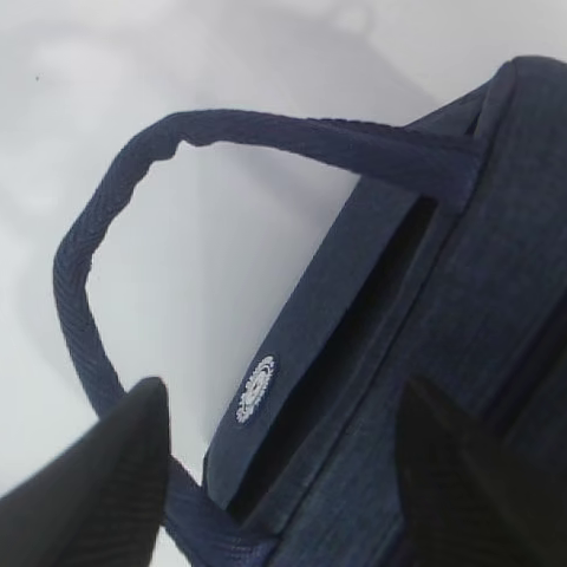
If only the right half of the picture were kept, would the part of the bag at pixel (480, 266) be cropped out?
No
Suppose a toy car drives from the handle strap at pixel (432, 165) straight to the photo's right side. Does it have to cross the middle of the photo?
No
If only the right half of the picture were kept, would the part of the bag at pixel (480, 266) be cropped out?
No
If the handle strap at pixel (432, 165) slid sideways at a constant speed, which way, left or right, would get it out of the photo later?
Left
